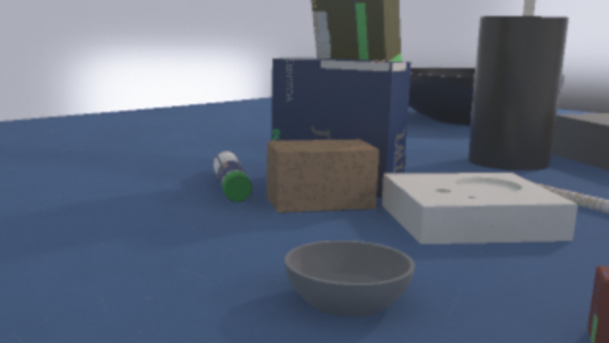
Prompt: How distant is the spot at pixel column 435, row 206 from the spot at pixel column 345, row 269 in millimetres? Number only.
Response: 74

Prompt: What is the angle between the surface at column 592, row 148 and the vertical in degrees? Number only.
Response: 0

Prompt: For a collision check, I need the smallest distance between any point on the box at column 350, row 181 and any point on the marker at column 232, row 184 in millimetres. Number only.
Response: 10

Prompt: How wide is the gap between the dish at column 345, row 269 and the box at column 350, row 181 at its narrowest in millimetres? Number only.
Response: 103

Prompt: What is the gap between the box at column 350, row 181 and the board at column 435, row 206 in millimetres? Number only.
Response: 6

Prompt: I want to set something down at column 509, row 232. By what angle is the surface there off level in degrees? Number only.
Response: 90

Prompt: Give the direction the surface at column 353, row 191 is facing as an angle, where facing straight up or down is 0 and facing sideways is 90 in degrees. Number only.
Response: 90

